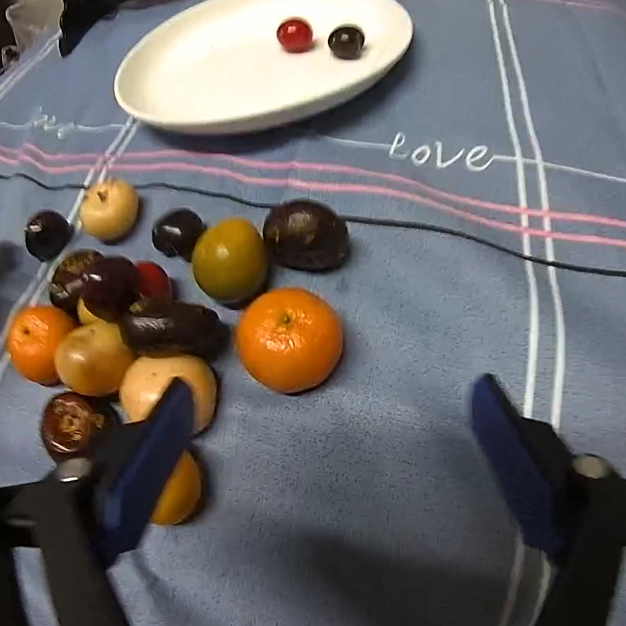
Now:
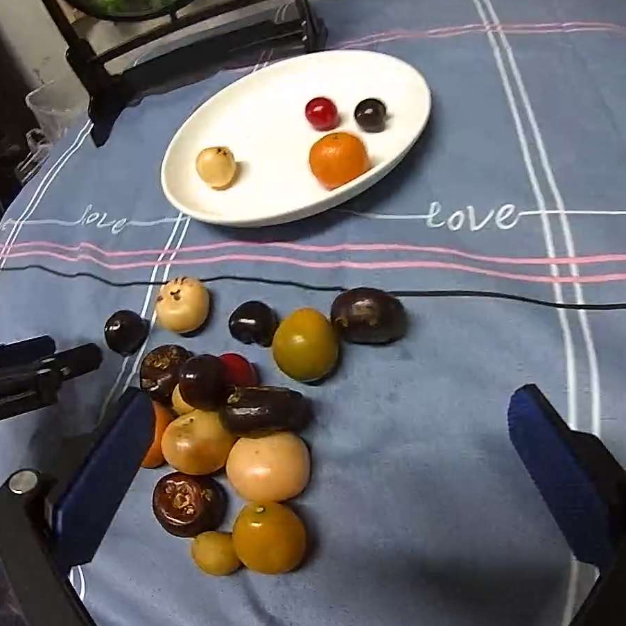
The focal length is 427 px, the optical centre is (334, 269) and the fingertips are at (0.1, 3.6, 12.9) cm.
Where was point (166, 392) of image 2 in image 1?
[73, 299]
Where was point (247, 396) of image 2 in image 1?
[153, 307]
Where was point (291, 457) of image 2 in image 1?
[194, 385]
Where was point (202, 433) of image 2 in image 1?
[99, 346]
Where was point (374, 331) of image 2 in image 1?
[310, 253]
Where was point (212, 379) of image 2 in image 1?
[121, 286]
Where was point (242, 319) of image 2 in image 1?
[166, 227]
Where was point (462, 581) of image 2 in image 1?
[386, 563]
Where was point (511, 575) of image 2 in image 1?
[444, 563]
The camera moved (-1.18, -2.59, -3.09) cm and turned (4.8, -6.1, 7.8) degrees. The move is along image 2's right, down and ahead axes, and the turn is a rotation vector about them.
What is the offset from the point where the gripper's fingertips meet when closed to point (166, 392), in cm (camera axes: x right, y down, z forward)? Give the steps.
In image 1: (73, 299)
Lens distortion: too large to triangulate
Depth by eye ≈ 25.5 cm
Right of the camera ≈ -11.0 cm
Down from the camera ≈ 8.0 cm
Offset = (right, down, depth) - fingertips = (-11.0, 8.0, 25.5) - (0.1, 3.6, 12.9) = (-11.1, 4.4, 12.6) cm
Is that point where the fingertips would close? no
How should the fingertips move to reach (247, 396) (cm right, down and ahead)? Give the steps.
In image 1: (153, 307)
Lens distortion: too large to triangulate
Depth by eye ≈ 21.2 cm
Right of the camera ≈ -4.5 cm
Down from the camera ≈ 6.6 cm
Offset = (right, down, depth) - fingertips = (-4.5, 6.6, 21.2) - (0.1, 3.6, 12.9) = (-4.6, 3.0, 8.3) cm
Is that point where the fingertips would close? no
